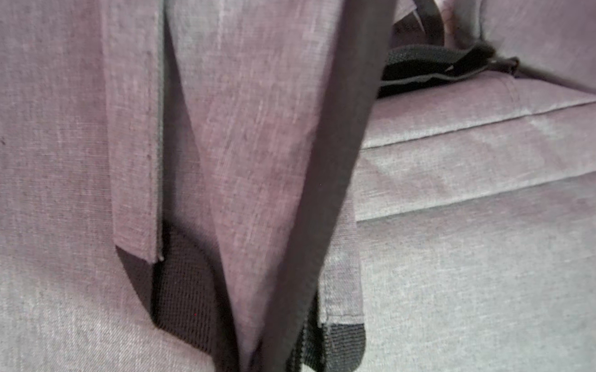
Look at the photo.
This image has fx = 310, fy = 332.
(1) How far from the camera would you say point [527, 361] is in inches?
Solution: approximately 7.0 in
(2) As seen in the photo, which lies farther from the camera: point [461, 255] or point [143, 232]?
Solution: point [461, 255]
(3) Point [161, 239] closer than point [513, 303]?
Solution: yes
